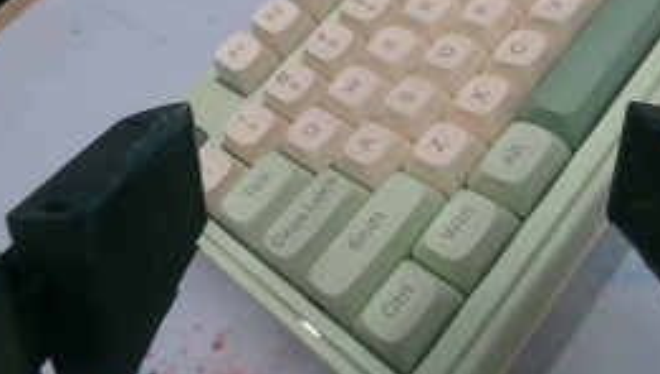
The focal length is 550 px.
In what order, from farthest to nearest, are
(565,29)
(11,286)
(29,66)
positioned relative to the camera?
(29,66) > (565,29) > (11,286)

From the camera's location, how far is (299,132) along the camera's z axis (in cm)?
16.5

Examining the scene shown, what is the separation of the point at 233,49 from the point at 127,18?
0.160 m

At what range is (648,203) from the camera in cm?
8.8

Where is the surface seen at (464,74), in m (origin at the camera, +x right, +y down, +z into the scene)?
(0.039, -0.033, 0.156)

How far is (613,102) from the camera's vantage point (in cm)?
14.0

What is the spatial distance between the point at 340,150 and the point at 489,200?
4.8cm

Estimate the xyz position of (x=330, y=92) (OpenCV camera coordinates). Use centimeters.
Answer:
(0.0, -2.9, 16.8)

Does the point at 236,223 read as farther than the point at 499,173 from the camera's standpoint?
Yes

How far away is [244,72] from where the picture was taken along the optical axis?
0.186 m

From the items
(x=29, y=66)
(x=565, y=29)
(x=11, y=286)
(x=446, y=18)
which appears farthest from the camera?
(x=29, y=66)

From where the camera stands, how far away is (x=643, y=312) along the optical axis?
128 millimetres

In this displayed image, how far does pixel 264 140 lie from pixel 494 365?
0.298ft

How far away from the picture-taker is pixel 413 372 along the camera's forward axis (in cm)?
12.3

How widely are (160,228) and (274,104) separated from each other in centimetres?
9.2

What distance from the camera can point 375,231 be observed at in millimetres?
138

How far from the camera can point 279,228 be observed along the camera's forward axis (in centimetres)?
15.0

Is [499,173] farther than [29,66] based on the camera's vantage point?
No

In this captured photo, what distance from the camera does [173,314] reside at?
189 mm

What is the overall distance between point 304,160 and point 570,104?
0.075m

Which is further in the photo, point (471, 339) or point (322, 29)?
point (322, 29)

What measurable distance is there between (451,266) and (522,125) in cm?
4.2

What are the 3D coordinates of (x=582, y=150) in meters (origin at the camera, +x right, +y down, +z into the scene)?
(0.065, -0.009, 0.134)
